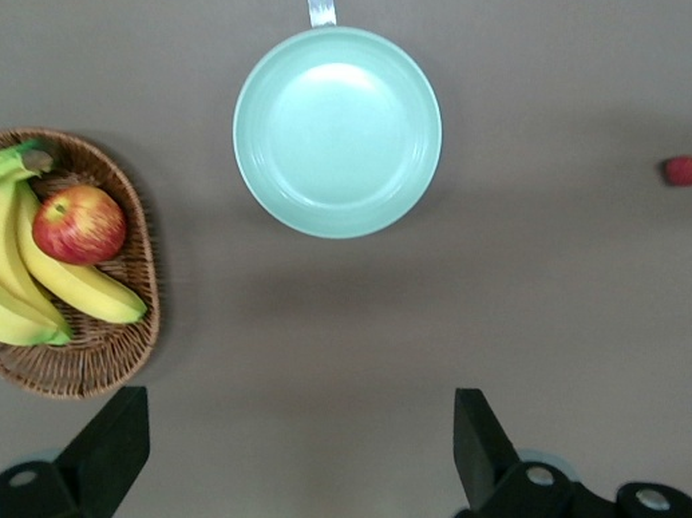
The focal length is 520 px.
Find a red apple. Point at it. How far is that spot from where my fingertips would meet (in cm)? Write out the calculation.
Where the fingertips would meet: pixel (303, 398), depth: about 16.4 cm
Red apple: pixel (80, 224), depth: about 46.7 cm
Forward = object depth - fingertip depth = 46.7 - 16.4 = 30.3 cm
Right of the fingertips: about -22.0 cm
Down from the fingertips: about -4.3 cm
Total distance = sqrt(forward^2 + right^2 + down^2) = sqrt(30.3^2 + (-22.0)^2 + (-4.3)^2) = 37.7 cm
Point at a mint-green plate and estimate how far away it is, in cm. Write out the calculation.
Pixel: (339, 122)
Opposite edges: (337, 27), (337, 237)
Span in pixels = 237 - 27 = 210 px
Physical span: about 19.9 cm
Depth = focal length * physical span / span in pixels = 520 * 19.9 / 210 = 49.3 cm
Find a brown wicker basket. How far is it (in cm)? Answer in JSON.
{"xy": [105, 354], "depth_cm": 55.2}
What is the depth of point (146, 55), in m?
0.501
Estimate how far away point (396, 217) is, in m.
0.508
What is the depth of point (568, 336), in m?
0.559
